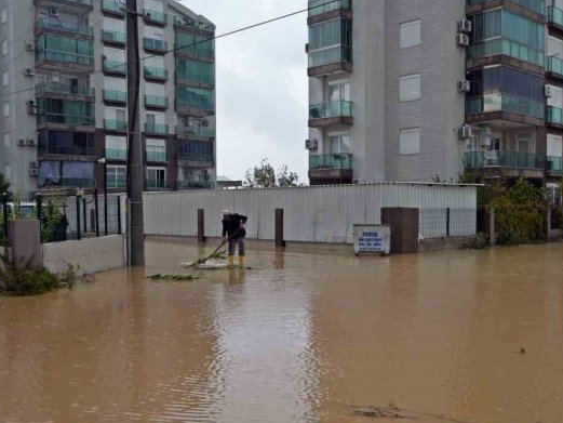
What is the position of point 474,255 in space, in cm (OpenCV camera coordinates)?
(675, 155, 2309)

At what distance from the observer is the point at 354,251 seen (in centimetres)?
2282

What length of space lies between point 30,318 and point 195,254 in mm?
13512

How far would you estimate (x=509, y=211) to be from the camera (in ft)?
93.0

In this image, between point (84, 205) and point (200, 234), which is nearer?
point (84, 205)

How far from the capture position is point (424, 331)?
9125 millimetres

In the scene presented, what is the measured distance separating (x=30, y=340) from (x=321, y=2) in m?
33.6

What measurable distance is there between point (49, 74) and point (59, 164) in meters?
7.68

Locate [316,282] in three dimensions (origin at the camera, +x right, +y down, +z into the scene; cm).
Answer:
(79, 163, 1520)

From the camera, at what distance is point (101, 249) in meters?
17.6

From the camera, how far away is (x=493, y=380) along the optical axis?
6.54 meters

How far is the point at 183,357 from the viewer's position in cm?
776

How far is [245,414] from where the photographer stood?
557 centimetres

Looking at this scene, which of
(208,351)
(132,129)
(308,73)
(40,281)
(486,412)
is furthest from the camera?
(308,73)

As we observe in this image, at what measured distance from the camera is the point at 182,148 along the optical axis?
64.7m

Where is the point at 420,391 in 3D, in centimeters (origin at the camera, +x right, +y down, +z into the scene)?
(131, 168, 617)

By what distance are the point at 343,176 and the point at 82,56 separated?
98.2 feet

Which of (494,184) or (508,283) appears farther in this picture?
(494,184)

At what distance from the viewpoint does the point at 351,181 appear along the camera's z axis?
1516 inches

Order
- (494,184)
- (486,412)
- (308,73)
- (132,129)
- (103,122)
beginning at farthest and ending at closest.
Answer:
(103,122) → (308,73) → (494,184) → (132,129) → (486,412)

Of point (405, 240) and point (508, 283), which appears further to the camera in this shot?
point (405, 240)

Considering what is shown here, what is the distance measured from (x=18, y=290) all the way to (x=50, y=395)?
7.63 meters

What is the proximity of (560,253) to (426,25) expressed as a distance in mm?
16960
